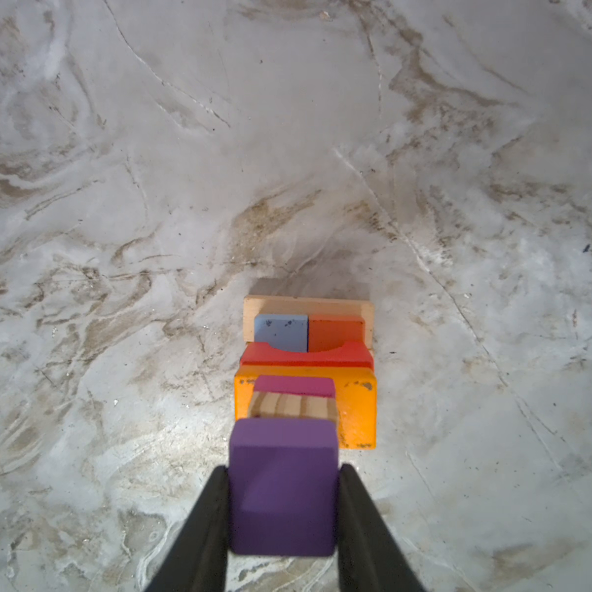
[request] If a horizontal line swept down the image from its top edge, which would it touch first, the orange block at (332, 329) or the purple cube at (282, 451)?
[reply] the orange block
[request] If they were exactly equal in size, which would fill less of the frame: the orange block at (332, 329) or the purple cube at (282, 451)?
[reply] the orange block
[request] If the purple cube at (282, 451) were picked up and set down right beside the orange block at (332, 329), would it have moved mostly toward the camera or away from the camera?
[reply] away from the camera
